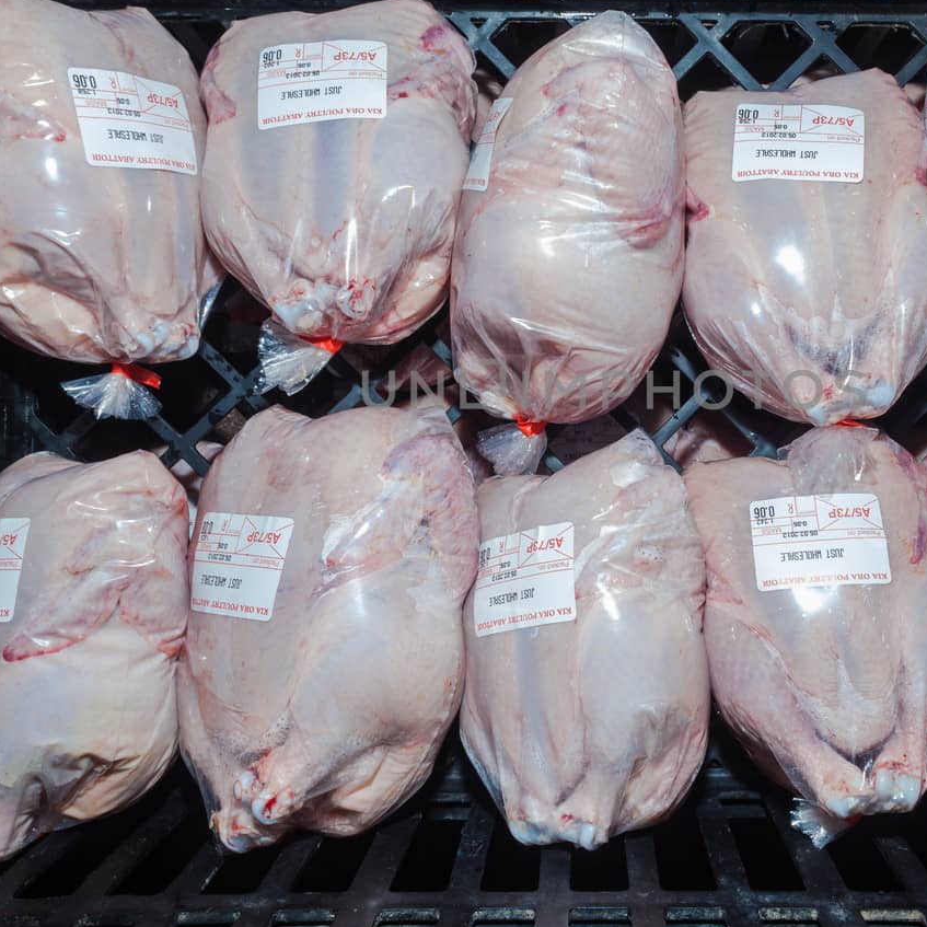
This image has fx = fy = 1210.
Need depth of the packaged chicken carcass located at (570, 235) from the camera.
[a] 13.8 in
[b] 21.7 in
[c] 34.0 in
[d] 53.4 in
[b] 21.7 in
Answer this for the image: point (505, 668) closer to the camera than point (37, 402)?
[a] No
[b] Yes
[b] Yes
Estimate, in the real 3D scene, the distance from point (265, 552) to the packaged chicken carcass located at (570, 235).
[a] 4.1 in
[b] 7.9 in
[b] 7.9 in
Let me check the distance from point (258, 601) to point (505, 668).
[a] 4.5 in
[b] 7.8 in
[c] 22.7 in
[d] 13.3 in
[a] 4.5 in
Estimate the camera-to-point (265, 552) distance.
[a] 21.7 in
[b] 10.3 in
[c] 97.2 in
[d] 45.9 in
[a] 21.7 in
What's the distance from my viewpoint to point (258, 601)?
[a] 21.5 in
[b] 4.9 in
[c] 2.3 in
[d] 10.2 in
[a] 21.5 in
